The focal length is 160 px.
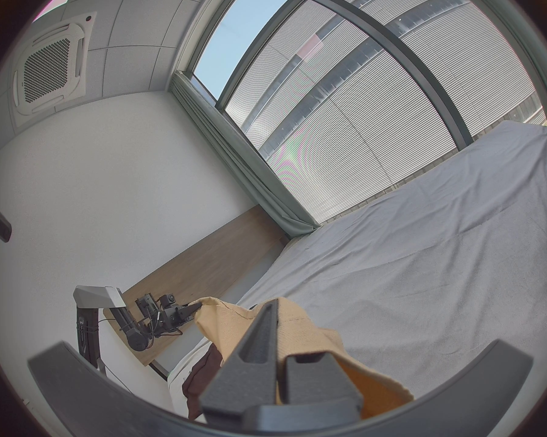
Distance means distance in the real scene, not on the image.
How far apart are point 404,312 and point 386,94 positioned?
48.43 inches

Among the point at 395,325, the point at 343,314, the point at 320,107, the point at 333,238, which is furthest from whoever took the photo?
the point at 320,107

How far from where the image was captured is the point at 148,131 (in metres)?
1.183

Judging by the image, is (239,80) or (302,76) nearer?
(302,76)

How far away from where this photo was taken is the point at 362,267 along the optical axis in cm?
48.7

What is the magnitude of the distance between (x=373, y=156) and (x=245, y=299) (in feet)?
4.231

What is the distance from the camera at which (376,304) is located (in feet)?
1.044

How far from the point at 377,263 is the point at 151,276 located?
3.768 ft

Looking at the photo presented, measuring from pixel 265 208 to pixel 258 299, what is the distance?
0.815m

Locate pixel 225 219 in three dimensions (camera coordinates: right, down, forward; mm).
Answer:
(-409, 8, 1324)

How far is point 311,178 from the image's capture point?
4.178ft

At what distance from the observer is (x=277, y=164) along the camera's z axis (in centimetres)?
138.4

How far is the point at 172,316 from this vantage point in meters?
0.315

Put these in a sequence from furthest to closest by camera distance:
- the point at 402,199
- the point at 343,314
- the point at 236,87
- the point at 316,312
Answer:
the point at 236,87 > the point at 402,199 > the point at 316,312 > the point at 343,314

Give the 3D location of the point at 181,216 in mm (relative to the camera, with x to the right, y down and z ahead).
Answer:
(-695, -13, 1097)

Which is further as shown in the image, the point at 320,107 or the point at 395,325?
the point at 320,107

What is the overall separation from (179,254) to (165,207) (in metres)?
0.382

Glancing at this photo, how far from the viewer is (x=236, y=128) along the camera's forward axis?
1.437m

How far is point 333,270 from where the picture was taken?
1.979 ft

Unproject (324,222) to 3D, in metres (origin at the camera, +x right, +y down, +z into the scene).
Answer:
(0.448, 0.038, 1.355)

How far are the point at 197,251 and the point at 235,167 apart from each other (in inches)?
33.12

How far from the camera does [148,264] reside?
815mm

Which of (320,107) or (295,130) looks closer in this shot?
(320,107)
